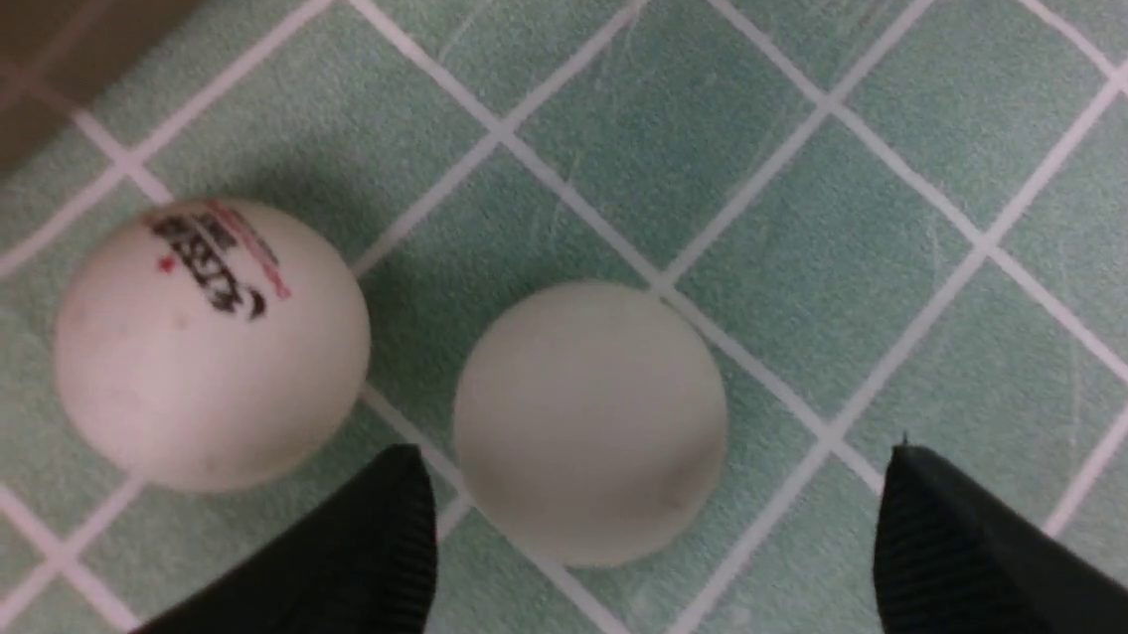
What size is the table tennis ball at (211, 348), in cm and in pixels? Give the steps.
True size ≈ 3.9 cm
Endpoints: (211, 199), (211, 491)
Size in the image = 491 - 199 = 292 px
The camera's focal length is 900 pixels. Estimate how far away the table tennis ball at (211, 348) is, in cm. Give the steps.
Distance from the camera = focal length × true size / size in the image = 900 × 3.9 / 292 = 12.0 cm
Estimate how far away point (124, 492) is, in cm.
13.7
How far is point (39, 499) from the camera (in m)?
0.14
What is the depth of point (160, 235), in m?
0.12
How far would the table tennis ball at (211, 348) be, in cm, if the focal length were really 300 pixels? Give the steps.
Distance from the camera = focal length × true size / size in the image = 300 × 3.9 / 292 = 4.0 cm
